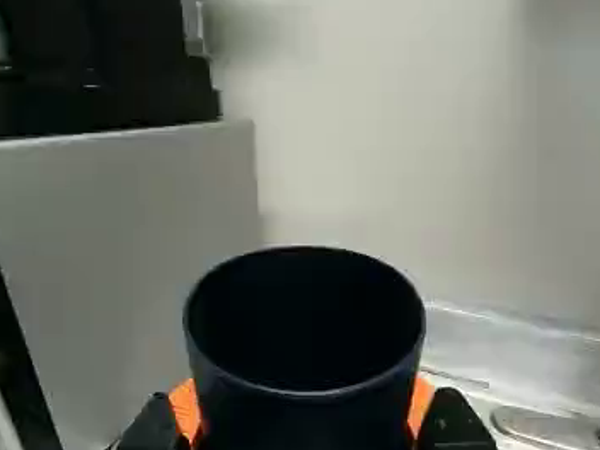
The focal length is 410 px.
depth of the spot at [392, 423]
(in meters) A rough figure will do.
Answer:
about 0.10 meters
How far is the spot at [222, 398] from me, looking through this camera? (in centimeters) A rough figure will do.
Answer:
about 9 centimeters
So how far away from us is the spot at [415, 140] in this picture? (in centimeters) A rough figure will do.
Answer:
about 54 centimeters
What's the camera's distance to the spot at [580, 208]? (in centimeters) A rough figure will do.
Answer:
about 48 centimeters
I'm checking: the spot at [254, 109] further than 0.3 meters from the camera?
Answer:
yes
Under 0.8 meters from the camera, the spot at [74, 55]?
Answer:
yes
